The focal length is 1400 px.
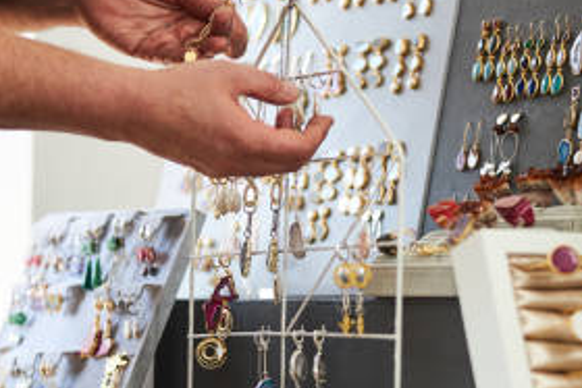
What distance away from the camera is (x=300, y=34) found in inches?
78.1

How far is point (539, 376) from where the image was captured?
1.08 meters

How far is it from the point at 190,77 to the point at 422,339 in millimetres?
393

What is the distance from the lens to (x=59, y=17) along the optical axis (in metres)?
1.58

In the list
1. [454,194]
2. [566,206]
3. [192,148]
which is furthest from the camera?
[454,194]

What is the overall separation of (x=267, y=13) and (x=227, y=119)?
948mm

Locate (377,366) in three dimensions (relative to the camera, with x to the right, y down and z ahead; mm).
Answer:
(88, 177, 1428)

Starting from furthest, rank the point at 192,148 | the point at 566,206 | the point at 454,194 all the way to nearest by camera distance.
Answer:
the point at 454,194 > the point at 566,206 > the point at 192,148

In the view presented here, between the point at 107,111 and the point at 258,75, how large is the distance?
0.15 metres

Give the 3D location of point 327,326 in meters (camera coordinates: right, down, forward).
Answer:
(0.04, 0.14, 1.51)

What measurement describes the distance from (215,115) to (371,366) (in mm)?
416

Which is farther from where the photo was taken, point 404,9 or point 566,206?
point 404,9

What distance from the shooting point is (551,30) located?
62.7 inches

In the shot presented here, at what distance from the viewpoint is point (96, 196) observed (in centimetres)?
273

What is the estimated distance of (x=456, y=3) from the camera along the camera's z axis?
69.6 inches

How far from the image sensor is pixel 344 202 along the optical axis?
1796 mm

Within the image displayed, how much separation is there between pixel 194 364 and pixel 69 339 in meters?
0.19

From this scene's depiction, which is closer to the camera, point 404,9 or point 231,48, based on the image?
point 231,48

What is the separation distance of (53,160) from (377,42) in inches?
39.3

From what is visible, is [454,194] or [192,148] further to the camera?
[454,194]

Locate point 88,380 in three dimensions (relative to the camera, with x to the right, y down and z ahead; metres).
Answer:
(-0.25, 0.23, 1.71)

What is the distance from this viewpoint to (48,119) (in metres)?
1.10

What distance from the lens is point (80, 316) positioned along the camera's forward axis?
5.90 ft
